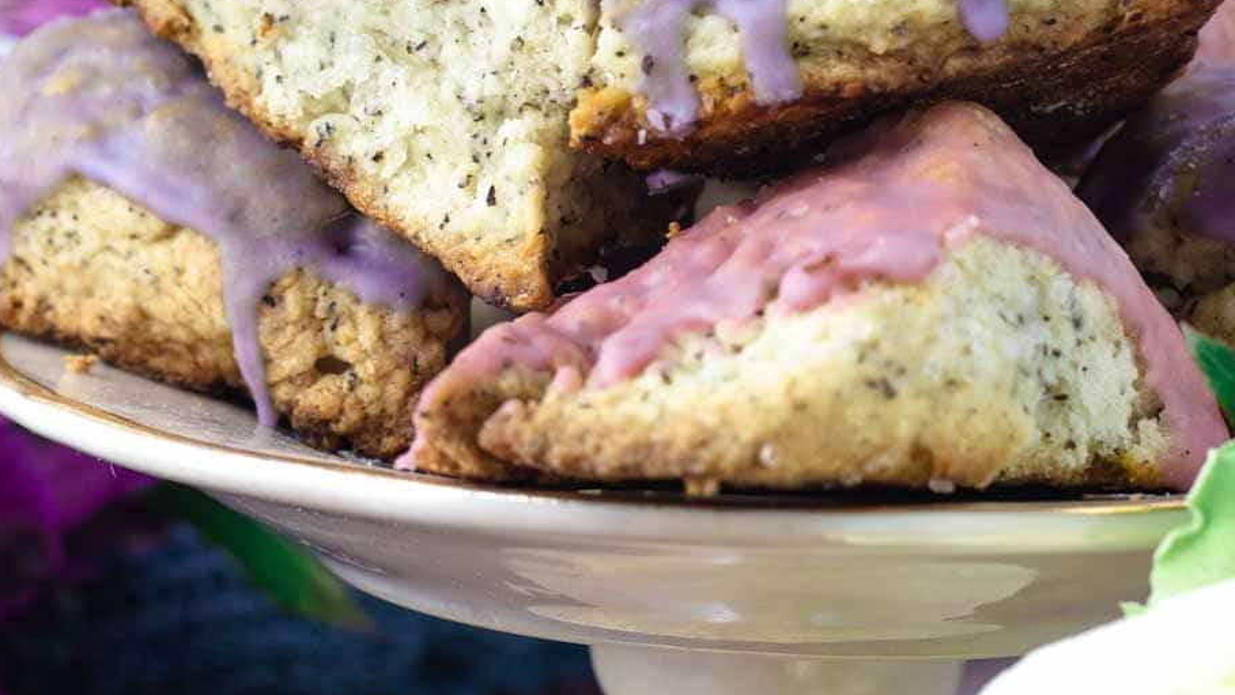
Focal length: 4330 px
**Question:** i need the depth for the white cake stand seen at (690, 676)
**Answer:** Approximately 574 millimetres.

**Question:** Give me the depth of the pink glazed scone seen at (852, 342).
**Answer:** Somewhere near 484 millimetres.

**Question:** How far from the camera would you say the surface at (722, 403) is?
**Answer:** Depth: 486 millimetres.

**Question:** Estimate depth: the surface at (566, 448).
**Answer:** That's 490 millimetres.

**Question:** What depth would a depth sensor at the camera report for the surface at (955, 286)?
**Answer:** About 492 millimetres.

